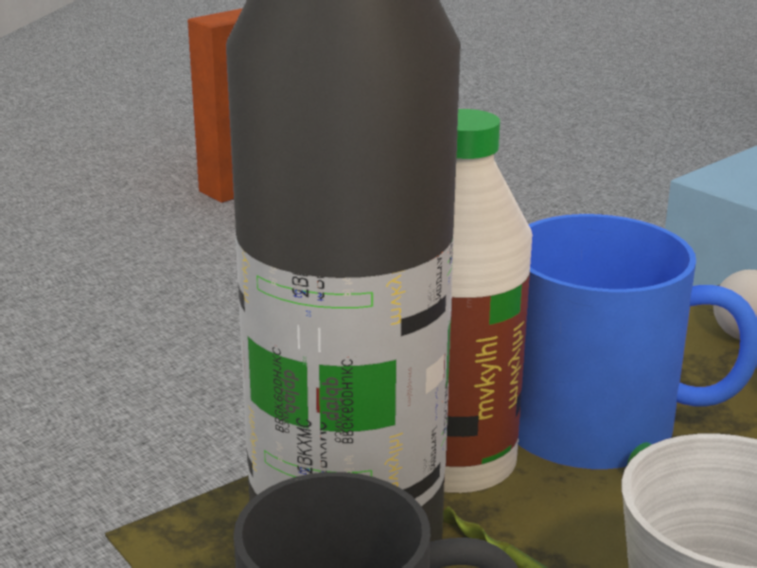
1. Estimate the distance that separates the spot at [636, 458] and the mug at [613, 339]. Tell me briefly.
Around 10.4 cm.
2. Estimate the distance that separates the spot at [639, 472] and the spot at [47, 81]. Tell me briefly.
Around 382.9 cm.
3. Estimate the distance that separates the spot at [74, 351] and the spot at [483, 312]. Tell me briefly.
Around 199.0 cm.
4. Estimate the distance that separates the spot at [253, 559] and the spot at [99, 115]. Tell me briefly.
Around 342.9 cm.
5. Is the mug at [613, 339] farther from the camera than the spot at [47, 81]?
no
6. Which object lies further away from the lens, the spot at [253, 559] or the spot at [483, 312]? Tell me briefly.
The more distant is the spot at [483, 312].
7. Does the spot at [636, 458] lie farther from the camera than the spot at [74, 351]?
no
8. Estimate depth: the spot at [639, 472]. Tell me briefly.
47.8 cm.
